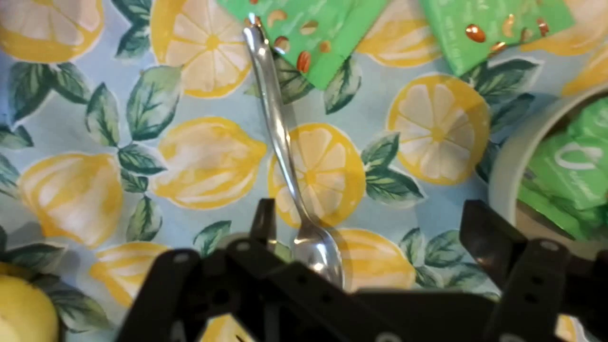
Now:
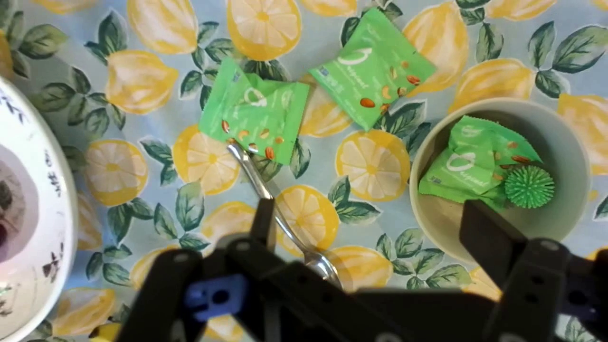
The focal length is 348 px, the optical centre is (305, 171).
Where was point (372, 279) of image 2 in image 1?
[381, 283]
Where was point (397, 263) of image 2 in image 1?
[422, 272]
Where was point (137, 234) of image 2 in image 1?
[51, 119]
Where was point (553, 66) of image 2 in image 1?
out of view
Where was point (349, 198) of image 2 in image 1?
[390, 166]
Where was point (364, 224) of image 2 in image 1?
[395, 207]
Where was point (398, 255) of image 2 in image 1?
[426, 261]
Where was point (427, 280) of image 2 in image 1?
hidden
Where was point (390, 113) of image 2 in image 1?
[489, 64]
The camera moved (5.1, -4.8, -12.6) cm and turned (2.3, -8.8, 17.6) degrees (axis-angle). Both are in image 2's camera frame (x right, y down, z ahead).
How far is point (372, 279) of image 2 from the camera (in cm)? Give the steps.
In image 1: (381, 283)
Lens distortion: small
Corrected for the turn = (381, 283) rotated by (-2.3, 8.8, -17.6) degrees = (475, 266)
Disparity in x = 475 − 372 = 103 px
Pixels from centre = 475 − 305 = 170 px
Depth = (focal length × move right − pixels from centre × move ahead) ÷ disparity = (348 × 5.1 − 170 × (-12.6)) ÷ 103 = (1774.8 − (-2142)) ÷ 103 = 3916.8 ÷ 103 = 38.0 cm
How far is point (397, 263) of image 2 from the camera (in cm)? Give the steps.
In image 1: (422, 272)
Lens distortion: small
Corrected for the turn = (422, 272) rotated by (-2.3, 8.8, -17.6) degrees = (517, 243)
Disparity in x = 517 − 397 = 120 px
Pixels from centre = 517 − 305 = 212 px
Depth = (focal length × move right − pixels from centre × move ahead) ÷ disparity = (348 × 5.1 − 212 × (-12.6)) ÷ 120 = (1774.8 − (-2671.2)) ÷ 120 = 4446 ÷ 120 = 37.0 cm
